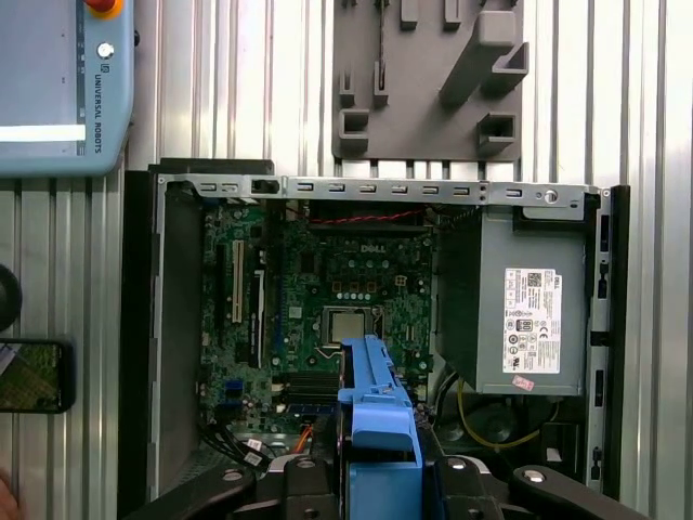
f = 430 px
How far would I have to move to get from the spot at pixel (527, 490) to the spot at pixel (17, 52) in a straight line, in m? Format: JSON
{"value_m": 0.588}
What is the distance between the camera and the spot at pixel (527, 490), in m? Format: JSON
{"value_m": 0.102}
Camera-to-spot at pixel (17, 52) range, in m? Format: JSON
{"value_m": 0.445}
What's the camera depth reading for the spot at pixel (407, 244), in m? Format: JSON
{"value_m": 0.456}
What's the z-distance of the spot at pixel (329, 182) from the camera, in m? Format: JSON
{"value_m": 0.300}
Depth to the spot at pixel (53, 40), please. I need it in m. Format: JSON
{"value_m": 0.442}
